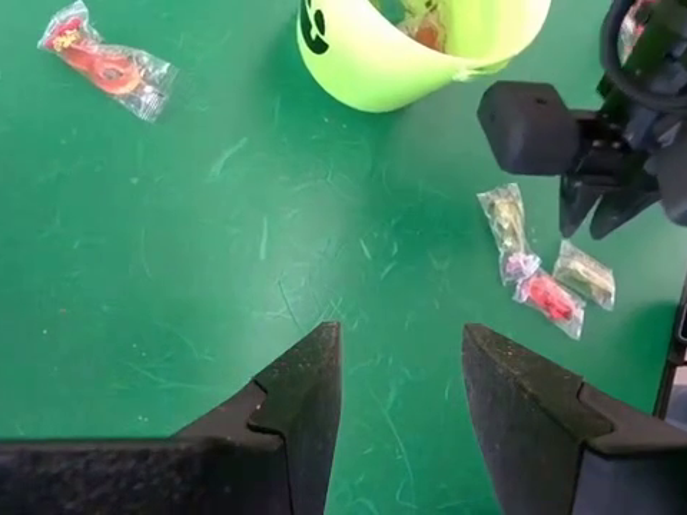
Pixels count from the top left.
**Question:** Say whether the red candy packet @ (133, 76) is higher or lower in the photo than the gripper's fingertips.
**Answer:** In the photo, the red candy packet @ (133, 76) appears higher than the gripper's fingertips.

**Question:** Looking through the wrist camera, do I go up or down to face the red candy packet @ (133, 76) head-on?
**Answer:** It's up.

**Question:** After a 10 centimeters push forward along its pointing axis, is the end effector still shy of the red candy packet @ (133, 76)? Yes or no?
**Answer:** yes

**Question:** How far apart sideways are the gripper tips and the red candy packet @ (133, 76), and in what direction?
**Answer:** Around 15.3 centimeters left.

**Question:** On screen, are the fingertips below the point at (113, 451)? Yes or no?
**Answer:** No.

